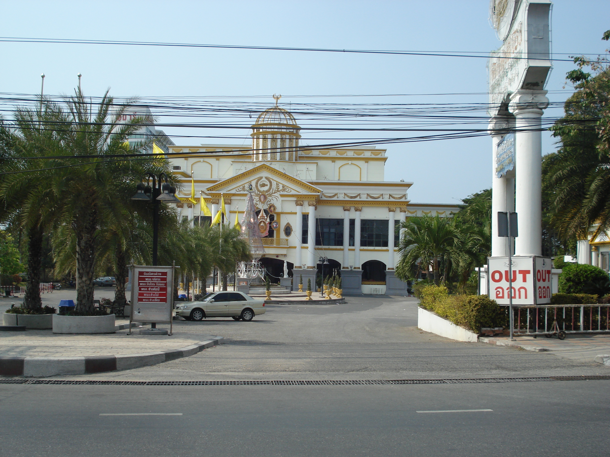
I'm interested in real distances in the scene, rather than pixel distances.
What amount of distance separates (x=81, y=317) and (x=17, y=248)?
3848 cm

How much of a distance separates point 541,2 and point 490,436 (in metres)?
14.0

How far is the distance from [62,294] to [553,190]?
41450 mm

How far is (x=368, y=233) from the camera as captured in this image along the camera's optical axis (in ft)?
204

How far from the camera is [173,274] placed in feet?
48.3

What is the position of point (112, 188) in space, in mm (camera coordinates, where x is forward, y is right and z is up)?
(14891, -5258, 1091)

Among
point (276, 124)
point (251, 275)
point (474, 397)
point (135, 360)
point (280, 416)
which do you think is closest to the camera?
point (280, 416)

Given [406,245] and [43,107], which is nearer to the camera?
[43,107]

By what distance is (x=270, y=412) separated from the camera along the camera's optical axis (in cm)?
670

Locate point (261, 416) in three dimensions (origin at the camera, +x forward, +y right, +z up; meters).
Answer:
(6.50, -0.52, -2.24)

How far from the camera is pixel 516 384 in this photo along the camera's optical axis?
29.1ft

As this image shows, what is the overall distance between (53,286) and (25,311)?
42.6 metres

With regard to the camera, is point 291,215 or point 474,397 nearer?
point 474,397

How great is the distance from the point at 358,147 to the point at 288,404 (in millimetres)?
60016

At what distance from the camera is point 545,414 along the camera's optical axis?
22.1 feet

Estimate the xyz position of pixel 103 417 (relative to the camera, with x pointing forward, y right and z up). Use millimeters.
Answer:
(6395, -2353, -2218)

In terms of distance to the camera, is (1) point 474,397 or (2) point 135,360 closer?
(1) point 474,397

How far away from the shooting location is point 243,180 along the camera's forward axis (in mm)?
60062

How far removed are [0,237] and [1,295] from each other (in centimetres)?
793

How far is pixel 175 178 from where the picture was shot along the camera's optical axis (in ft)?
58.9

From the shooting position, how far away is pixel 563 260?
3553 centimetres

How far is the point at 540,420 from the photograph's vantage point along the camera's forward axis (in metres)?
6.45

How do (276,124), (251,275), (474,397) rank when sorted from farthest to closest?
(251,275) → (276,124) → (474,397)
